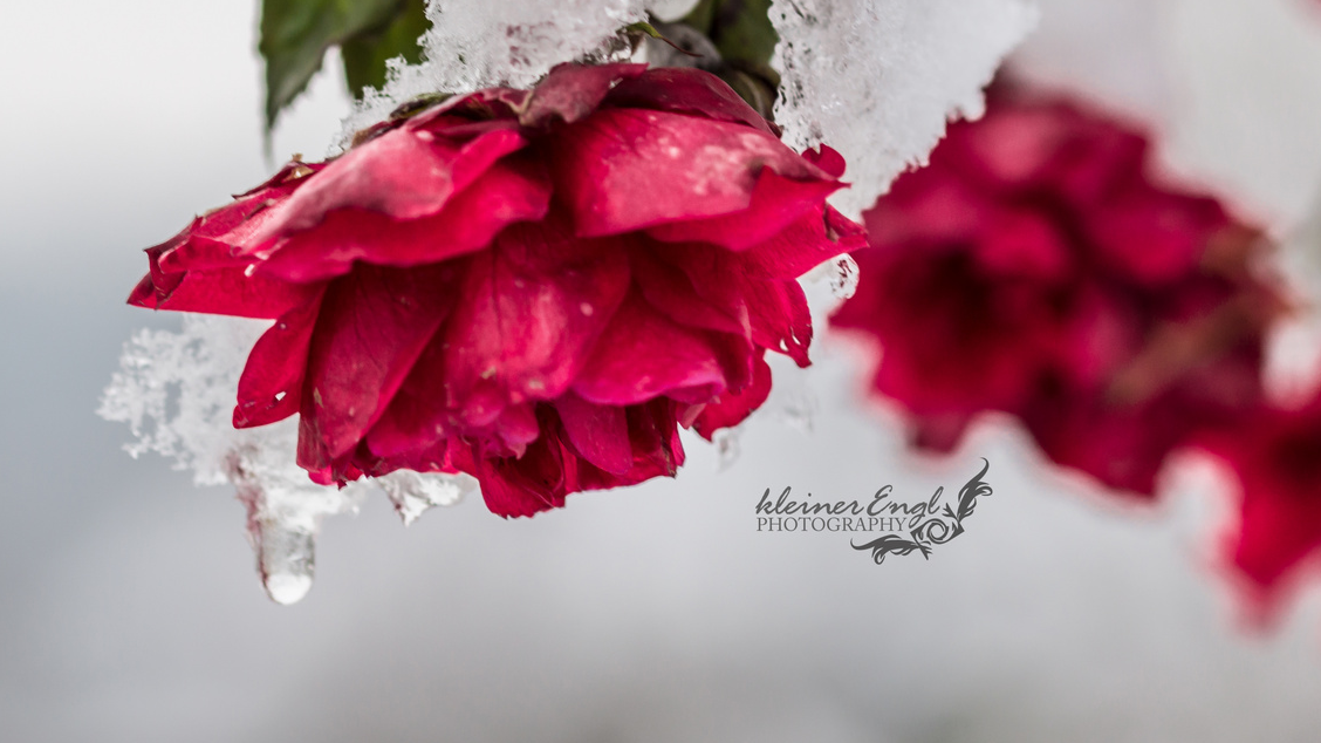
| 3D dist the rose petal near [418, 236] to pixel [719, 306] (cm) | 2.7 |
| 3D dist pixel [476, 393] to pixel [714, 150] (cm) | 2.9 |
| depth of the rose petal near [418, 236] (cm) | 15.4 |
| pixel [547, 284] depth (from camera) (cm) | 16.1 |
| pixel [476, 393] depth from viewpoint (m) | 0.159 |
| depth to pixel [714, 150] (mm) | 157 |
